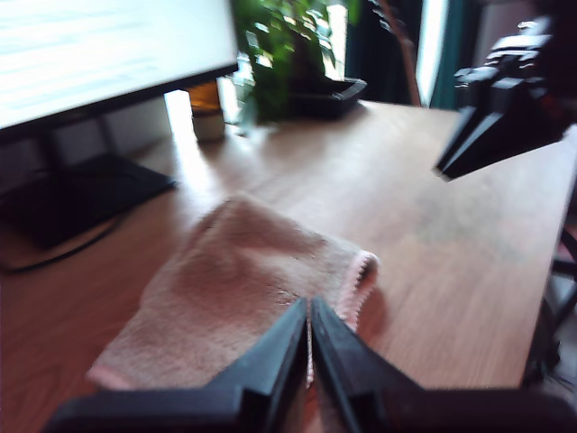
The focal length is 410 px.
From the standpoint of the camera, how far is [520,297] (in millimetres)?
338

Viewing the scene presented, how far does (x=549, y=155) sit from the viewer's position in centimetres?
56.0

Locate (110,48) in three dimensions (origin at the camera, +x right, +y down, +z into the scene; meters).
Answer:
(-0.214, -0.201, 0.475)

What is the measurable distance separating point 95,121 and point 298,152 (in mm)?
304

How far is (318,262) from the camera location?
369 mm

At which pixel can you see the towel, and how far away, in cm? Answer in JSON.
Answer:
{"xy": [244, 280], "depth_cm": 34.8}

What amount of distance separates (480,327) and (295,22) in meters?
0.618

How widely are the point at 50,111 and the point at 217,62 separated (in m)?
0.250

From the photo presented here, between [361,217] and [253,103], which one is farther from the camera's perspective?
[253,103]

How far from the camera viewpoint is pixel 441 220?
440 mm

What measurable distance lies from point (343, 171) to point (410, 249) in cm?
18.8

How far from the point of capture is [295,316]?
0.379 ft

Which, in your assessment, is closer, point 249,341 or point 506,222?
point 249,341

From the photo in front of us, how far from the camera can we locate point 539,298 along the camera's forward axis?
335 mm

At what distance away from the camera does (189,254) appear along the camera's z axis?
0.372m

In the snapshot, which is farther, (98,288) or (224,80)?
(224,80)

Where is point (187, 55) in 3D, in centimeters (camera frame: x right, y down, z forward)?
(-14.7, -22.8, 56.3)

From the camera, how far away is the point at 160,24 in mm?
518
